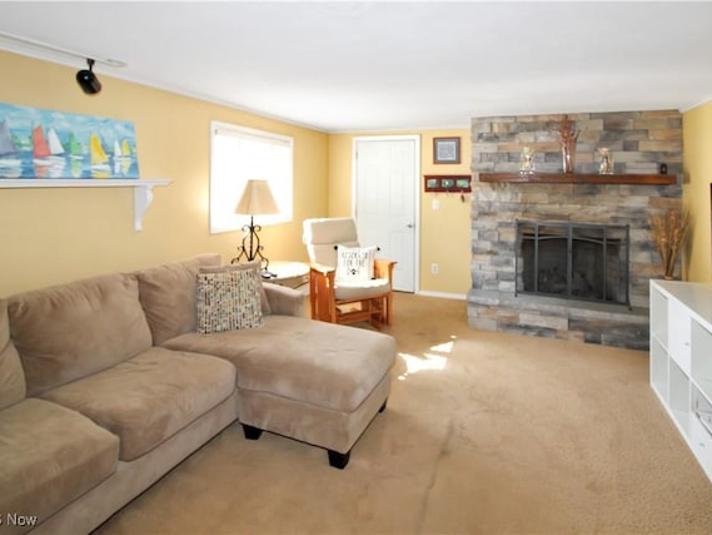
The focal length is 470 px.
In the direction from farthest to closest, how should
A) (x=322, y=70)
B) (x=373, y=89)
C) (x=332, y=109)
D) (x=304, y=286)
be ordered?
(x=304, y=286), (x=332, y=109), (x=373, y=89), (x=322, y=70)

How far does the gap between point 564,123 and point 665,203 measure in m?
1.13

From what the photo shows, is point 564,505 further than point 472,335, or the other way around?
point 472,335

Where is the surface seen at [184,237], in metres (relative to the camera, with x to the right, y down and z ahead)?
(-1.36, -0.24, 3.80)

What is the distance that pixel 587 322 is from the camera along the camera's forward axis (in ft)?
13.5

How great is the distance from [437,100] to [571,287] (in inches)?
87.6

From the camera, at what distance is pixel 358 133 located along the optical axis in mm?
6028

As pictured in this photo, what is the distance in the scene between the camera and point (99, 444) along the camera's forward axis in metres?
1.78

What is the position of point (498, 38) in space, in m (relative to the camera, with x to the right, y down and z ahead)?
(0.69, -1.10, 2.26)

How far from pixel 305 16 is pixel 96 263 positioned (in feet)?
6.77

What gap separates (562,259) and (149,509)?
159 inches

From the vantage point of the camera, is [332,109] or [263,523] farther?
[332,109]

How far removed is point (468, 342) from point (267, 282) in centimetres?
181

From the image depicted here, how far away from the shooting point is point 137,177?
3252 mm

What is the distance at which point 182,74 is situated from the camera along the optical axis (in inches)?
122

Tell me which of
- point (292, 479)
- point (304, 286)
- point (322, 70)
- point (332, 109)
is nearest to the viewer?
point (292, 479)

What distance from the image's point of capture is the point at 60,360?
226 cm

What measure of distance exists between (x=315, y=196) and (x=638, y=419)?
4.28 meters

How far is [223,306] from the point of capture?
118 inches

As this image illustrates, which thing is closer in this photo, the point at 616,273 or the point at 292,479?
the point at 292,479

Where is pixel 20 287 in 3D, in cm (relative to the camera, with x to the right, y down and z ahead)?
(-184, 11, 265)

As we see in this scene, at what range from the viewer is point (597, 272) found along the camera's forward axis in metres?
4.49

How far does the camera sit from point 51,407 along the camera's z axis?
2.01 meters
